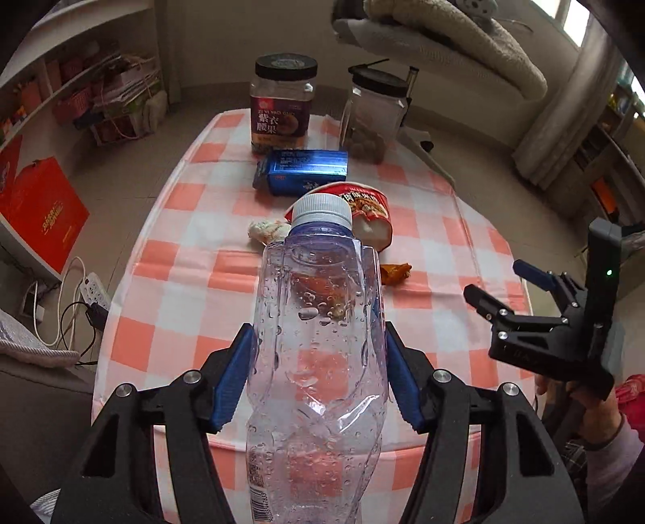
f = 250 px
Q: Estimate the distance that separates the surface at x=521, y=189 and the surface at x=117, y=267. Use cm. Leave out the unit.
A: 186.0
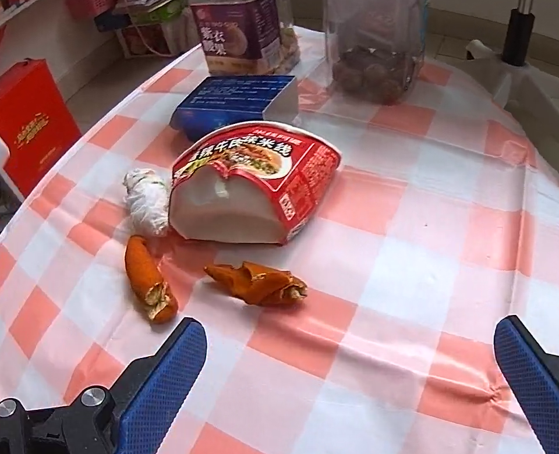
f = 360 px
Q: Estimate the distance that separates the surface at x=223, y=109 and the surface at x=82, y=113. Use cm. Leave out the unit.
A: 104.1
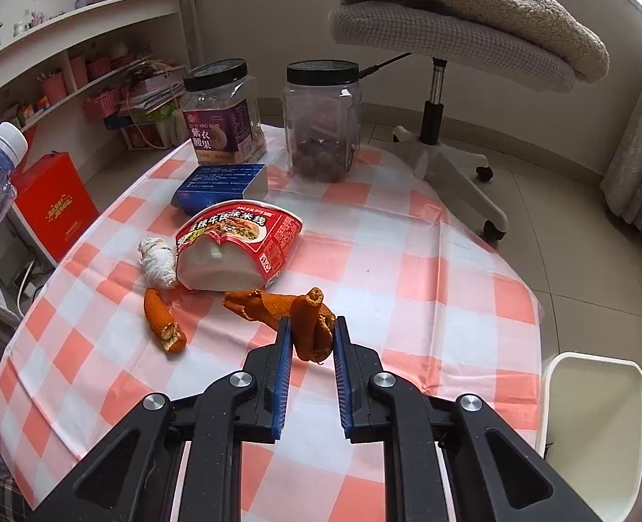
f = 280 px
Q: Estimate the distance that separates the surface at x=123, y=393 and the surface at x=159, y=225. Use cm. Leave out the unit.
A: 23.2
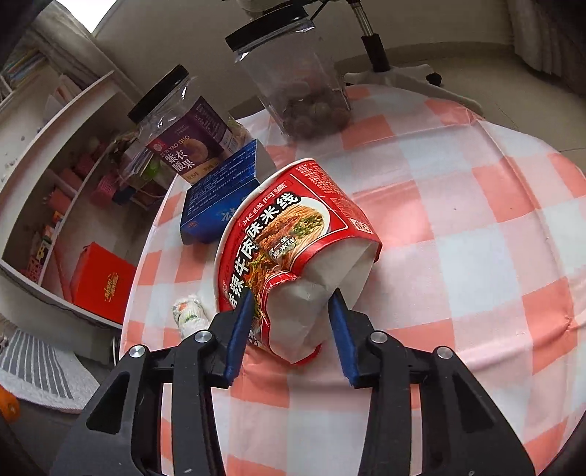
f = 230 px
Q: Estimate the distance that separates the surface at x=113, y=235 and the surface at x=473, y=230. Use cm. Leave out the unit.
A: 148.4
